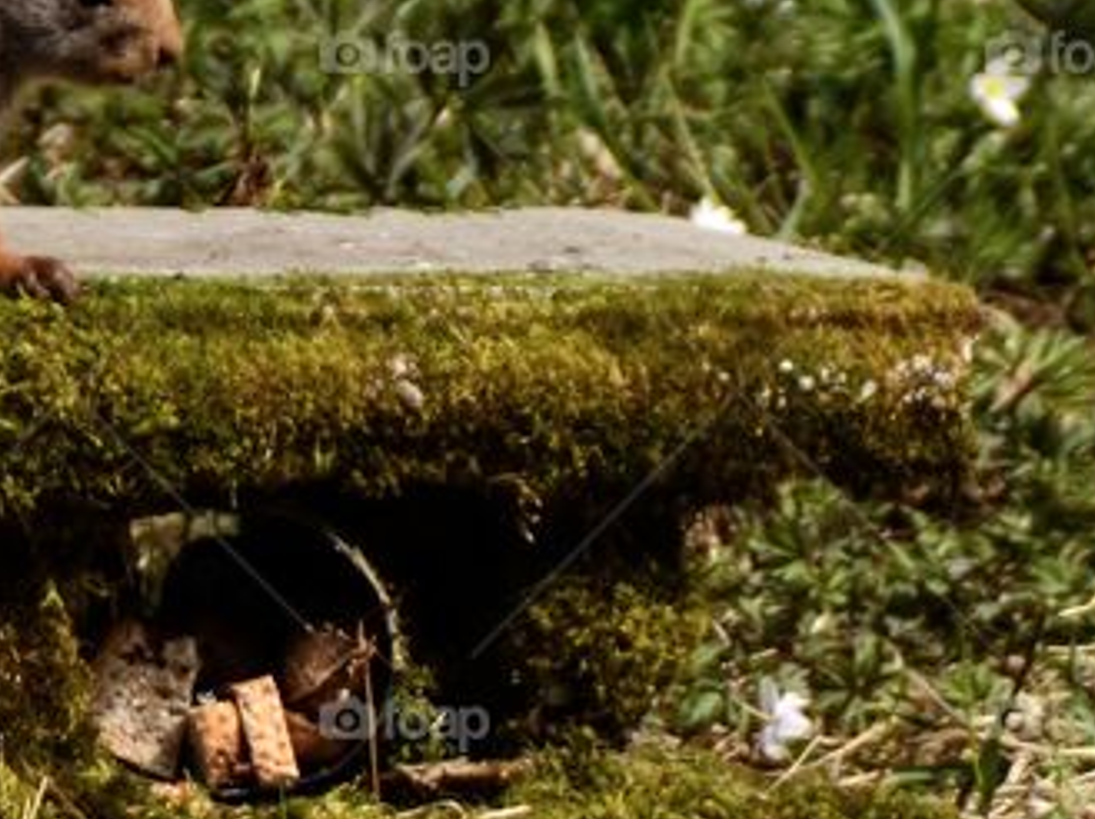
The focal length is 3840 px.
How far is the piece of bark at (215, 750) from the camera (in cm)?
434.4
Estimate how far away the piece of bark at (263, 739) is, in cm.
432.8
